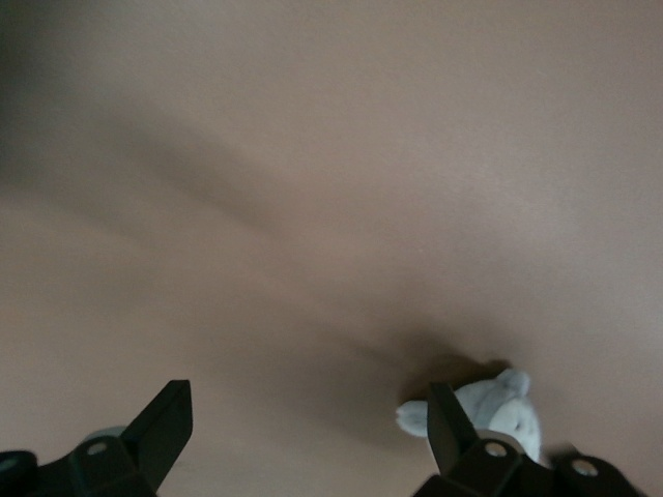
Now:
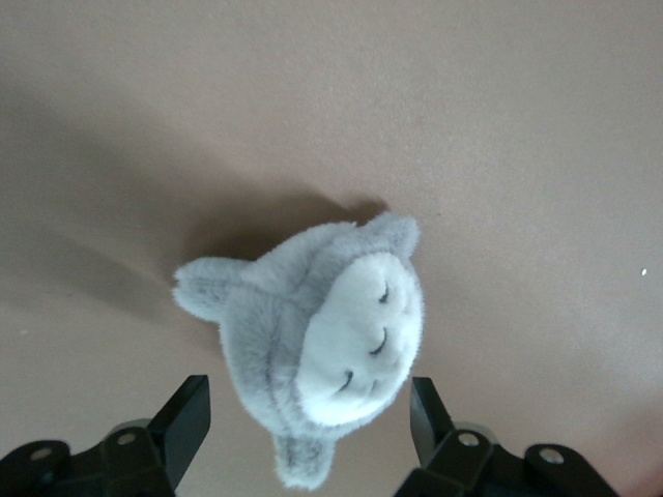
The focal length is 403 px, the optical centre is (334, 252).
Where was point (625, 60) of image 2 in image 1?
[647, 273]
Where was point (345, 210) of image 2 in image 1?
[483, 366]
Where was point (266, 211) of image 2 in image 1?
[442, 375]
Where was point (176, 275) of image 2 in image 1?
[397, 412]
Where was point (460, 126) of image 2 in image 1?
[547, 321]
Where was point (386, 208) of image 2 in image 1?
[508, 365]
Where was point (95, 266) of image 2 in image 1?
[358, 409]
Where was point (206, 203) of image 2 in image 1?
[412, 375]
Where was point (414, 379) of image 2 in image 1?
on the gripper
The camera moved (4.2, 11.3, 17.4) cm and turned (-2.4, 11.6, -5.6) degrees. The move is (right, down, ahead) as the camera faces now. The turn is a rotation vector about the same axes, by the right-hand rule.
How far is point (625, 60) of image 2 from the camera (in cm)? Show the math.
Same point in image 1: (647, 273)
Lens distortion: small
Corrected for the turn = (647, 273) rotated by (2.4, -11.6, 5.6) degrees = (530, 278)
Parallax in y = 278 − 60 = 218 px
Pixels from centre = 278 − 252 = 26 px
Depth = (focal length × move down − pixels from centre × move ahead) / parallax = (403 × 11.3 − 26 × 17.4) / 218 = (4553.9 − 452.4) / 218 = 4101.5 / 218 = 18.8 cm
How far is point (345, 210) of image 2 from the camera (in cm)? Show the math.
Same point in image 1: (483, 366)
Lens distortion: small
Corrected for the turn = (483, 366) rotated by (2.4, -11.6, 5.6) degrees = (385, 352)
Parallax in y = 352 − 210 = 142 px
Pixels from centre = 352 − 252 = 100 px
Depth = (focal length × move down − pixels from centre × move ahead) / parallax = (403 × 11.3 − 100 × 17.4) / 142 = (4553.9 − 1740) / 142 = 2813.9 / 142 = 19.8 cm
